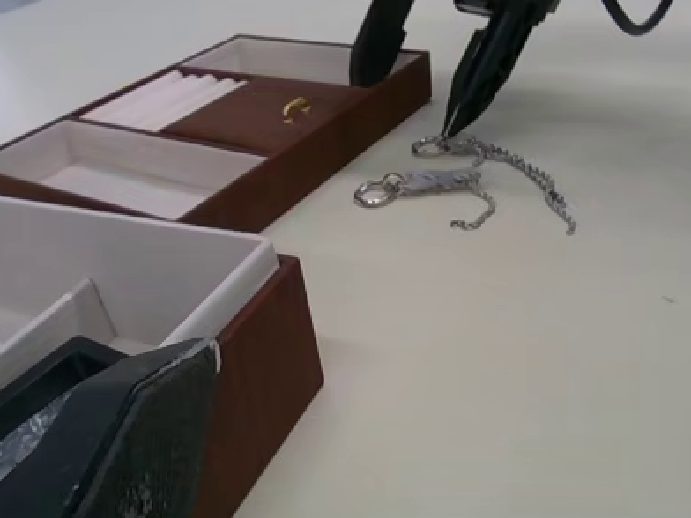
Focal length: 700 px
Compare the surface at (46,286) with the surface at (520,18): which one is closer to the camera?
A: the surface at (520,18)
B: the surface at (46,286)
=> B
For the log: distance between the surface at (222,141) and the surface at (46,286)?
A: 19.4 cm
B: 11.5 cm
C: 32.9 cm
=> B
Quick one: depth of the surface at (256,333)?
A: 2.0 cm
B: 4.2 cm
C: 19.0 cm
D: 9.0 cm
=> C
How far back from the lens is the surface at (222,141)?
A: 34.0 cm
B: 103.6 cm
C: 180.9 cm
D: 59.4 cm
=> A
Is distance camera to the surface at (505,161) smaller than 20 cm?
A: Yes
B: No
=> B
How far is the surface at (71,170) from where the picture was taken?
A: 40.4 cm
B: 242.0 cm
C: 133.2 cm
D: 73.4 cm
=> A
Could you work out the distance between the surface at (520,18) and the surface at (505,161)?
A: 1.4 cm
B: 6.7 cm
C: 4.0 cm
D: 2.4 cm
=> B
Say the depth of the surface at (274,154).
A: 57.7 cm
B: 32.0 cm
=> B
